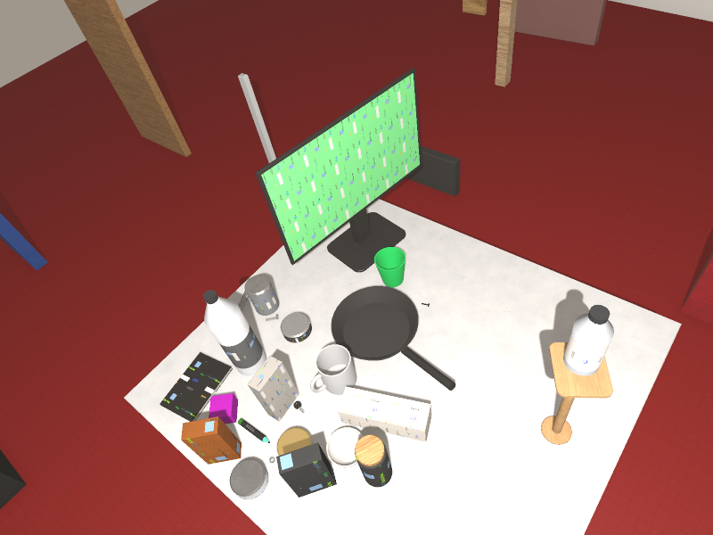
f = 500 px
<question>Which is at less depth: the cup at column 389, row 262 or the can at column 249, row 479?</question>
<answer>The can</answer>
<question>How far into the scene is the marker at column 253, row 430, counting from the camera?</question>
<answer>1.24 m</answer>
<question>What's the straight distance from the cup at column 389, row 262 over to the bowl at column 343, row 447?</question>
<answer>0.55 m</answer>
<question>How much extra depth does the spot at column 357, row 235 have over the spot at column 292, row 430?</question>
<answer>0.37 m</answer>
